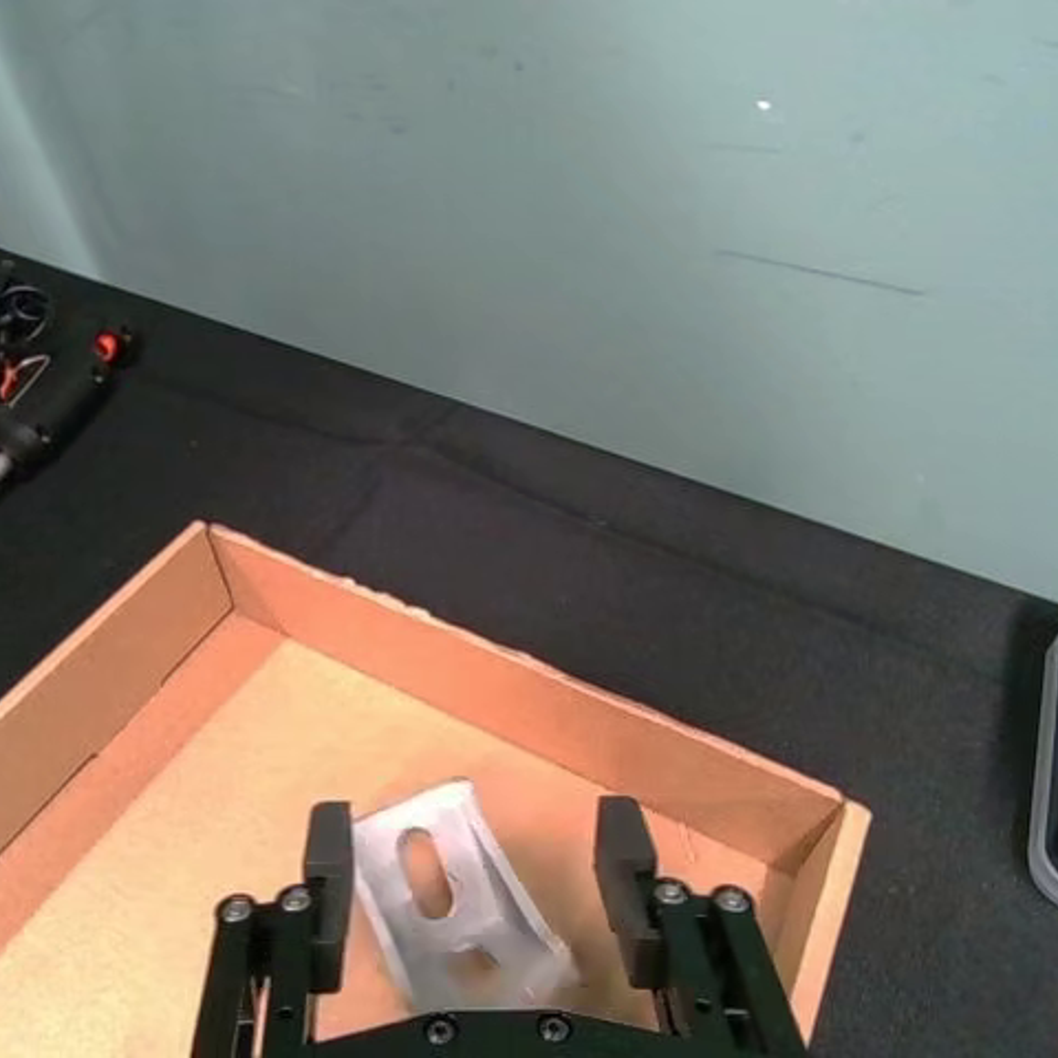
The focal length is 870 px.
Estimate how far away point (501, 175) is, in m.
0.612
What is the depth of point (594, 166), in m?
0.566
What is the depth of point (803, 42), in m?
0.454
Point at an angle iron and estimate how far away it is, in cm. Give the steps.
Location: (452, 911)
Edge pixels: (379, 949), (519, 879)
Span in pixels = √((519 - 379)² + (949 - 879)²) = 157 px
Real span ≈ 3.6 cm
Depth = focal length × real span / span in pixels = 870 × 3.6 / 157 = 19.9 cm
